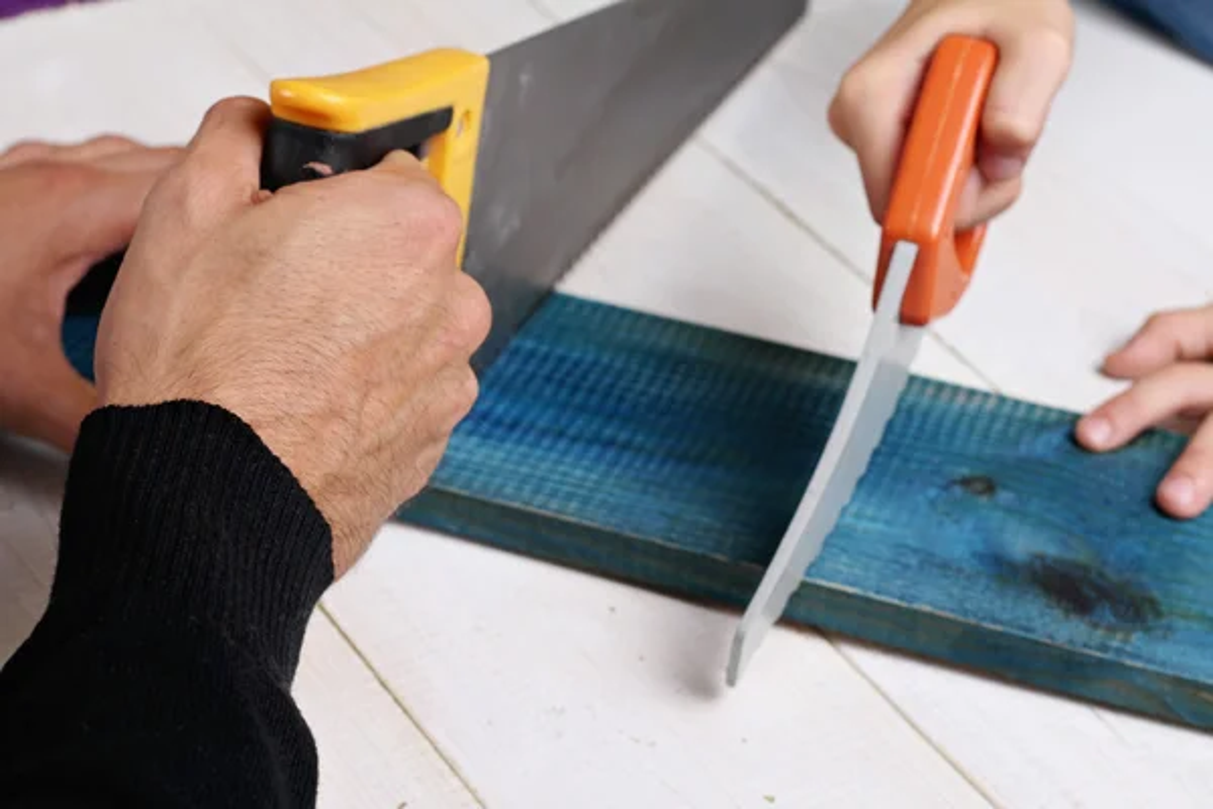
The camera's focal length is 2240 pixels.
Let me know the depth of the hand saw at pixel (902,310). Use a full sentence.
From the lens, the hand saw at pixel (902,310) is about 77.9 cm away.
Figure out whether the black sweater cuff or the saw blade at pixel (840,458) is nearer the camera. Use a full sentence.
Measured from the camera, the closer of the saw blade at pixel (840,458) and the black sweater cuff is the black sweater cuff.
Where along the depth axis is the point at (1078,567), counting from the camera? Use a full sentence.
The point at (1078,567) sits 84.2 cm from the camera.
How distant is the saw blade at pixel (840,458) from the black sweater cuff at pixel (191,530)? Use a full sentence.
Measured point to point, the black sweater cuff at pixel (191,530) and the saw blade at pixel (840,458) are 25.0 cm apart.
